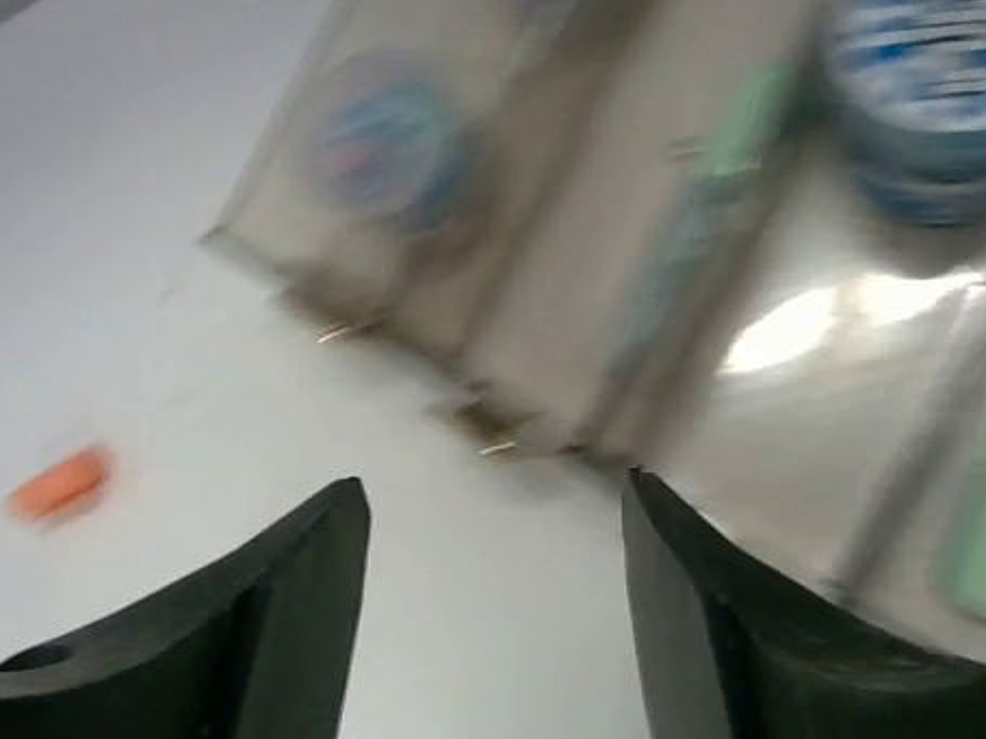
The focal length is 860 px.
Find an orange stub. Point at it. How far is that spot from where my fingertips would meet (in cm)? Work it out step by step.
Where the fingertips would meet: pixel (494, 494), depth ~ 14.9 cm
Orange stub: pixel (70, 484), depth ~ 37.2 cm
Forward = object depth - fingertip depth = 37.2 - 14.9 = 22.3 cm
Right of the fingertips ~ -19.3 cm
Down from the fingertips ~ 2.5 cm
Distance = sqrt(forward**2 + right**2 + down**2) = sqrt(22.3**2 + (-19.3)**2 + 2.5**2) = 29.6 cm
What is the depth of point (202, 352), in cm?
37.7
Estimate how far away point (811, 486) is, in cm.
27.8
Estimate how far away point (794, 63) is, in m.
0.296
